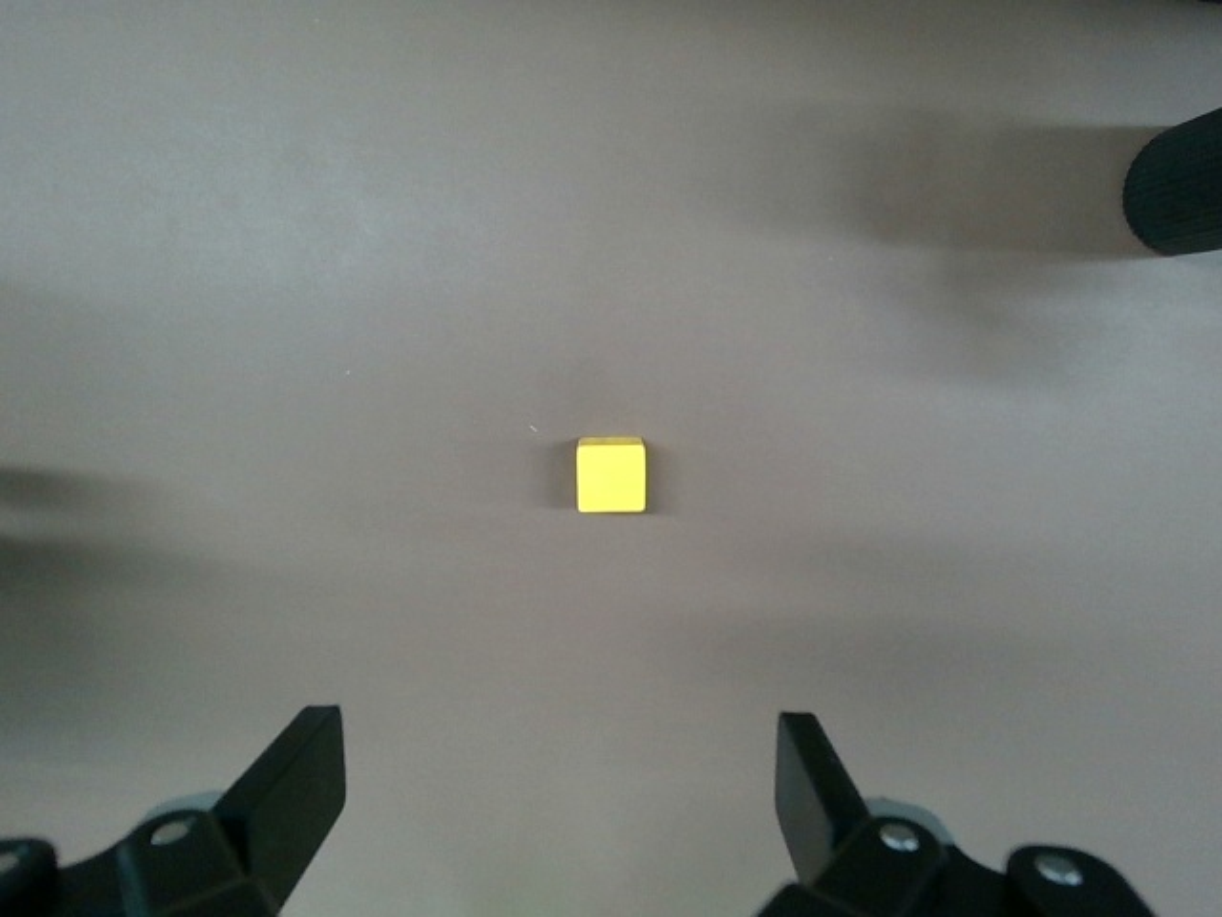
- Would the yellow cube at [608, 459] go between two walls 3 cm apart? Return JSON.
- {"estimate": false}
- Along the viewing direction, how far away is the yellow cube at [608, 459] in cm? Return JSON.
- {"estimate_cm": 53.7}
